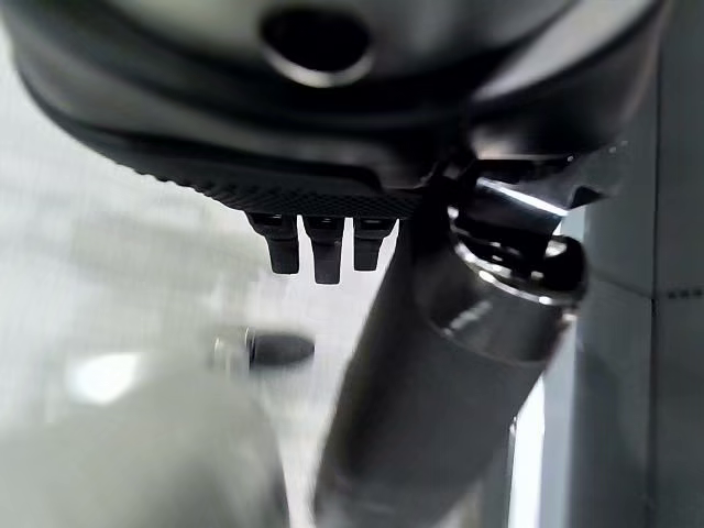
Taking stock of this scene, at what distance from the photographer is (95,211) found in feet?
1.725

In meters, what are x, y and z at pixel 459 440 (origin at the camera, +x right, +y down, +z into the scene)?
(0.020, 0.035, 0.073)

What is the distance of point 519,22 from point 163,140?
0.180ft

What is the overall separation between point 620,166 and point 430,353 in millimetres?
49

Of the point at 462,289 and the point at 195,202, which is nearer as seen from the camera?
the point at 462,289

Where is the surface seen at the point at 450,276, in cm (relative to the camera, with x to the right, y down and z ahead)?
(1.5, 0.0, 6.1)

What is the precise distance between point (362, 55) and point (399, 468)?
8.3 centimetres

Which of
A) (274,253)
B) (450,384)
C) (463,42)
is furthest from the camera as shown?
(274,253)

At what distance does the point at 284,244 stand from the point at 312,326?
0.477m

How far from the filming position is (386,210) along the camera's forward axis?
77 mm

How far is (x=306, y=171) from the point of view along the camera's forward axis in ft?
0.200

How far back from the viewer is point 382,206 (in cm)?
7.5

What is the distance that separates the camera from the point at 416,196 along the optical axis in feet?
0.224

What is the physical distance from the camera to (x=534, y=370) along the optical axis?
0.064m

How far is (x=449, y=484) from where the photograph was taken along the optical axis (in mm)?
78

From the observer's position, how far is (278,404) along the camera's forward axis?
566 mm

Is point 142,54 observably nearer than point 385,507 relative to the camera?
Yes

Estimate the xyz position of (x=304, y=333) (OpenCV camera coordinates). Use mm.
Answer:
(-114, 103, 603)

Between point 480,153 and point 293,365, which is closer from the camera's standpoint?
point 480,153

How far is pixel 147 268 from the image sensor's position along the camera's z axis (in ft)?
1.772

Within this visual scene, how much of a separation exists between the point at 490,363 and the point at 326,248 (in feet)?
0.382

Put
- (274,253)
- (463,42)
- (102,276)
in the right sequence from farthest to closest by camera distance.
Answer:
(102,276) > (274,253) > (463,42)

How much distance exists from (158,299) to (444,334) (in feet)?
1.939
